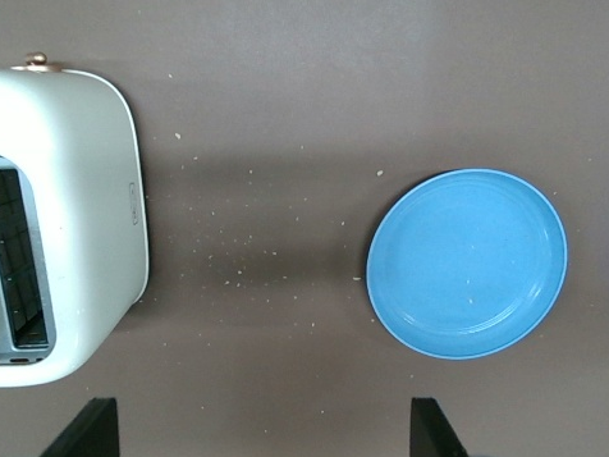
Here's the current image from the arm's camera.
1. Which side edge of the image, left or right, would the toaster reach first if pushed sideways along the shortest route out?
left
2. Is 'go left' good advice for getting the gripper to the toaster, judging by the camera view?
yes
